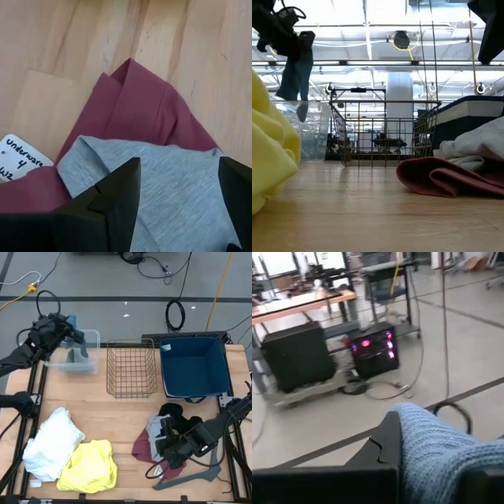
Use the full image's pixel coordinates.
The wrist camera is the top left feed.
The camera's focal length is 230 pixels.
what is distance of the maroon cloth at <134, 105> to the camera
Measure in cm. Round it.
22 cm

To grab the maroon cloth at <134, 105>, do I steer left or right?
Left

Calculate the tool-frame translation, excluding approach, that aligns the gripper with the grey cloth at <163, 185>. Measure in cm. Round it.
Left 1 cm, down 4 cm

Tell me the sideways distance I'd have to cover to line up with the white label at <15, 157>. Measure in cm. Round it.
Left 13 cm

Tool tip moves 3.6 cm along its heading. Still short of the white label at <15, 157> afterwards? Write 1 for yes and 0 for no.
1

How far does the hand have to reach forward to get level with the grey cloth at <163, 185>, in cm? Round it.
4 cm

